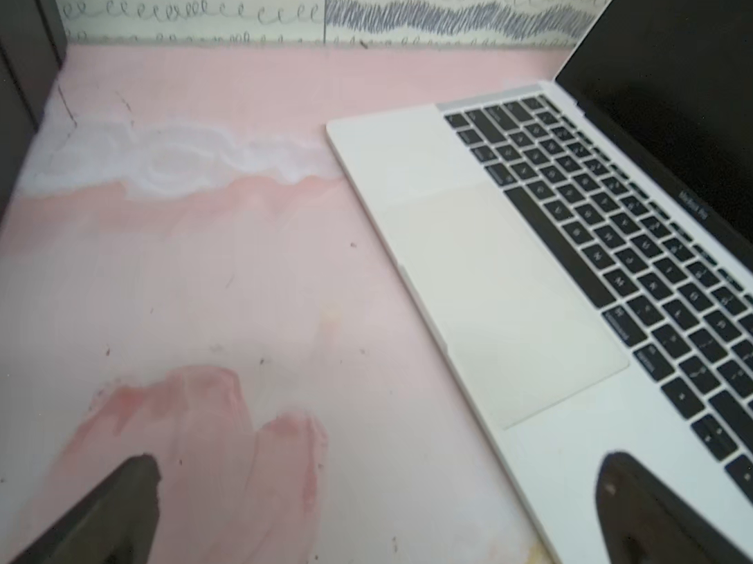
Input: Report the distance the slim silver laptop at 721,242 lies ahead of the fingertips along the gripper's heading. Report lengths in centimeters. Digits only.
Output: 20.7
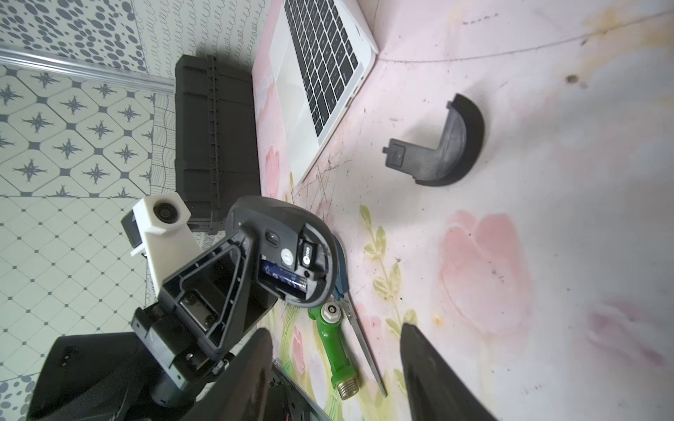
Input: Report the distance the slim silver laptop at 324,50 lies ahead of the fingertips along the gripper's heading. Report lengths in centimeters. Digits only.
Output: 27.6
